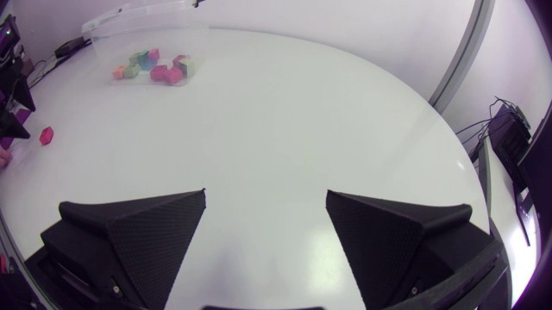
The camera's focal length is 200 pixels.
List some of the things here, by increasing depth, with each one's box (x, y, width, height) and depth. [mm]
1. clear plastic container: [82, 0, 127, 86], 278 mm
2. red block: [147, 48, 13, 12], 298 mm
3. blue block: [139, 58, 18, 13], 314 mm
4. green block: [123, 64, 18, 14], 327 mm
5. orange block: [112, 65, 13, 14], 331 mm
6. green block: [178, 58, 17, 19], 334 mm
7. red block: [150, 65, 17, 16], 335 mm
8. red block: [164, 66, 20, 18], 344 mm

